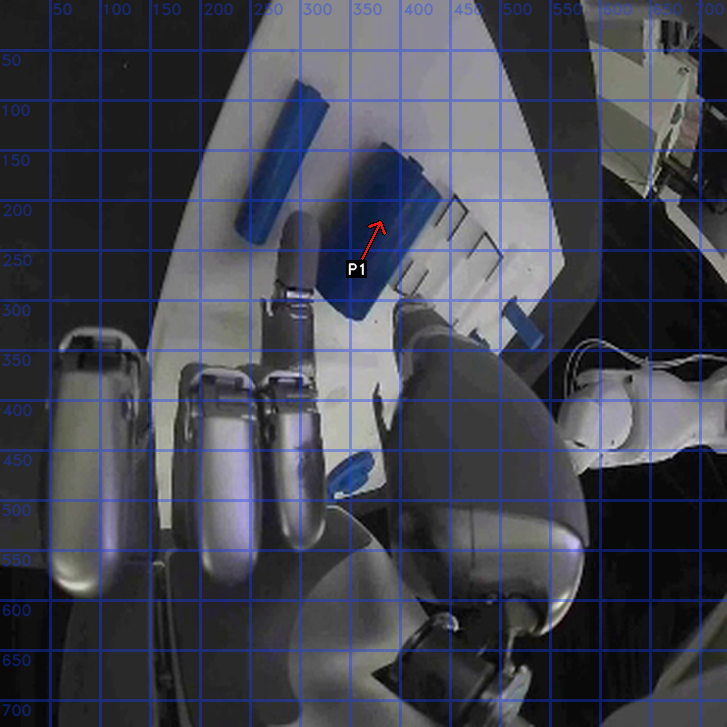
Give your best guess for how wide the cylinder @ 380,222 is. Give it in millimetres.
33 mm.
